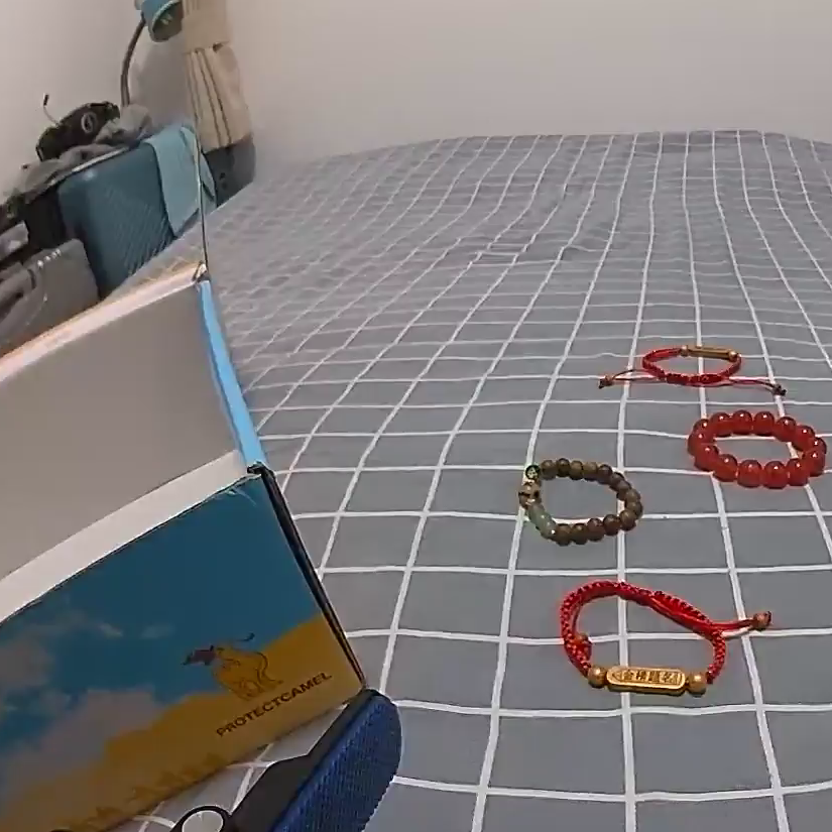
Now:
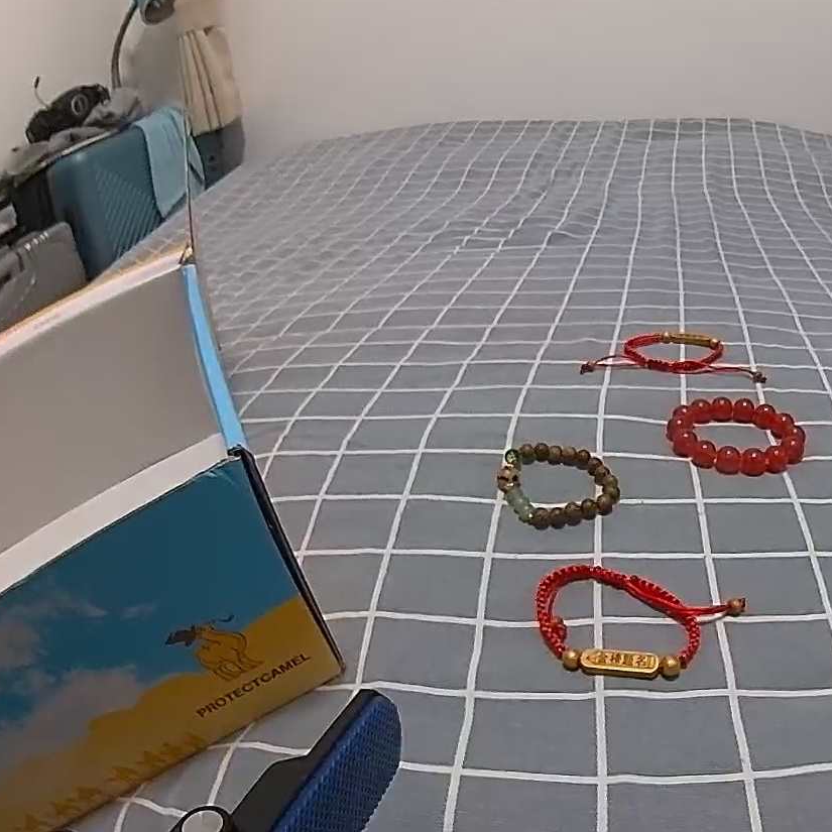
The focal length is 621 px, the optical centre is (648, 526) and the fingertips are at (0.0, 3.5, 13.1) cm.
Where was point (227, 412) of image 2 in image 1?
[245, 428]
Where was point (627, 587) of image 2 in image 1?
[652, 603]
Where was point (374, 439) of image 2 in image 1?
[392, 455]
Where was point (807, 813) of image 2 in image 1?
out of view
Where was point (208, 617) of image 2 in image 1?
[227, 637]
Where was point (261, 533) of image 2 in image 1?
[282, 551]
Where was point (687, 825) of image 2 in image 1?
out of view
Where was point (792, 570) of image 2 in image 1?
[816, 583]
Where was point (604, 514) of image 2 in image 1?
[627, 529]
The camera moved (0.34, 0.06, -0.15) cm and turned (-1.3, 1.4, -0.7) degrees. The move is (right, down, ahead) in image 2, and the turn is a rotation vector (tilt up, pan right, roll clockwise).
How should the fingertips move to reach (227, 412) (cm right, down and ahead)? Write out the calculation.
Match in image 1: (245, 428)
Lens distortion: too large to triangulate
Depth ≈ 16.1 cm
Right of the camera ≈ -13.3 cm
Down from the camera ≈ -3.6 cm
Offset = (right, down, depth) - fingertips = (-13.3, -3.6, 16.1) - (0.0, 3.5, 13.1) = (-13.3, -7.1, 3.0) cm
Between the fingers? no
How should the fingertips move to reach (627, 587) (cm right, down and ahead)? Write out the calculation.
Match in image 1: (652, 603)
Lens distortion: small
Corrected for the turn = (652, 603) rotated by (1.3, -1.4, 0.7) degrees = (636, 589)
Shift in x = 636 - 627 = 9 px, too small to triangulate
Depth ≈ 25.7 cm
Right of the camera = (x - centre x) * depth / focal length = (627 - 648) * 25.7 / 621 = -0.9 cm
Down from the camera = (y - centre y) * depth / focal length = (587 - 526) * 25.7 / 621 = 2.5 cm
Offset = (right, down, depth) - fingertips = (-0.9, 2.5, 25.7) - (0.0, 3.5, 13.1) = (-0.9, -1.0, 12.6) cm
Between the fingers? no
